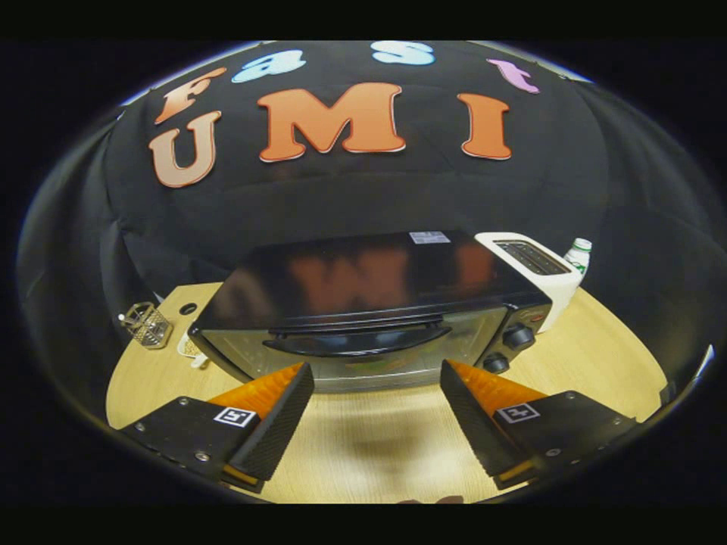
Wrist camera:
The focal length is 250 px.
Prompt: how far the small white bottle at 578,256 from the black toaster oven at 369,303
Options: 0.24 m | 0.85 m | 0.45 m | 0.13 m
Response: 0.45 m

Prompt: how far pixel 540,309 from the white pop-up toaster at 532,265
Options: 0.13 m | 0.30 m | 0.19 m | 0.47 m
Response: 0.19 m

Prompt: how far pixel 272,348 from pixel 266,368
Options: 0.31 m | 0.07 m | 0.66 m | 0.15 m
Response: 0.07 m

Prompt: how far pixel 497,226 from pixel 290,271
Options: 1.04 m | 0.60 m
Response: 0.60 m

